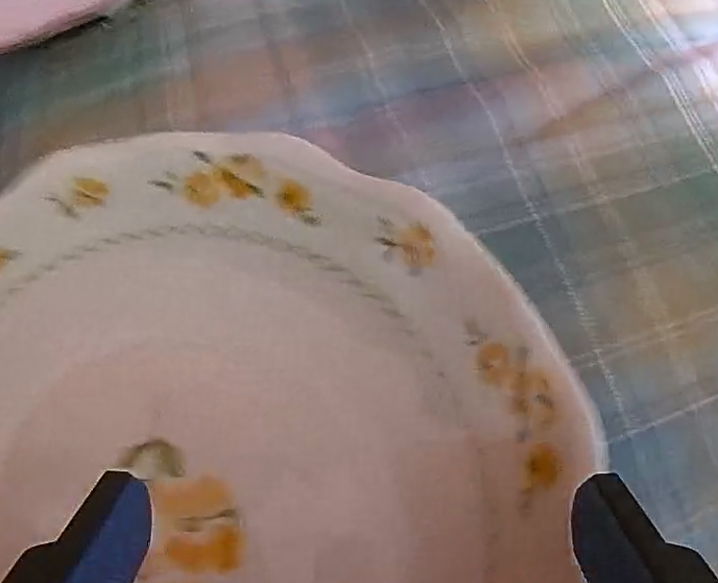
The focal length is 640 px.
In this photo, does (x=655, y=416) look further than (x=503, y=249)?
No

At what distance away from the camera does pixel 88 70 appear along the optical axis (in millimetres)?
238

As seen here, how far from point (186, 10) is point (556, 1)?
155 mm

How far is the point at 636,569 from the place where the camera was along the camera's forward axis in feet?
0.269

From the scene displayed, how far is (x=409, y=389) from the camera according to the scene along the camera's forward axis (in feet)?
0.520

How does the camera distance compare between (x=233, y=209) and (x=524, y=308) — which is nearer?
(x=524, y=308)

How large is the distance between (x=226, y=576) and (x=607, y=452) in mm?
107

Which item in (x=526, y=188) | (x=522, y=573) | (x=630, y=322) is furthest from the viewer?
(x=526, y=188)

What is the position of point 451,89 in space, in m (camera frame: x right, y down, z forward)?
(0.033, -0.072, 0.219)

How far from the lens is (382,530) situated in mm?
148

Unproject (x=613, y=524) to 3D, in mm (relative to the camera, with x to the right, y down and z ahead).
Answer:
(40, 37, 92)

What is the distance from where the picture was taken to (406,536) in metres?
0.146

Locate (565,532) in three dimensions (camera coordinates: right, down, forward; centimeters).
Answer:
(4.4, 5.1, 12.6)

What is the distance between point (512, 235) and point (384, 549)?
0.101 meters

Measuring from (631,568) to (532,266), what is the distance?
0.381 feet

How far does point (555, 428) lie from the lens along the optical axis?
13.5cm

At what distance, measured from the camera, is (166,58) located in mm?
236

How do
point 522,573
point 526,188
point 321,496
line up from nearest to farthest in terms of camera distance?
point 522,573 < point 321,496 < point 526,188

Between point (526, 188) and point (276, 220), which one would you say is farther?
point (526, 188)

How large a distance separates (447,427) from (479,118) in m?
0.112

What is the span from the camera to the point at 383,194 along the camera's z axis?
0.160 metres

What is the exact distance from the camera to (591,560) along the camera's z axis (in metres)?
0.098

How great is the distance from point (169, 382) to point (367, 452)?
58 millimetres
